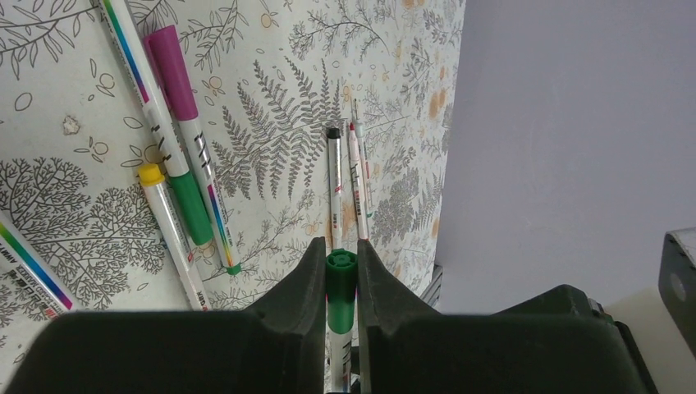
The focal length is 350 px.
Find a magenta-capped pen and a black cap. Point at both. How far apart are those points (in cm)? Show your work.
Magenta-capped pen: pixel (162, 47), depth ≈ 15.5 cm
Black cap: pixel (334, 133), depth ≈ 29.3 cm
Difference across the image ≈ 7.1 cm
Depth difference = 29.3 - 15.5 = 13.8 cm
Straight-line distance = √(difference across the image² + depth difference²) = √(7.1² + 13.8²) = 15.5 cm
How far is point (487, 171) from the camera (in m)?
0.669
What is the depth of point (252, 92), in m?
0.217
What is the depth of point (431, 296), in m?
0.734
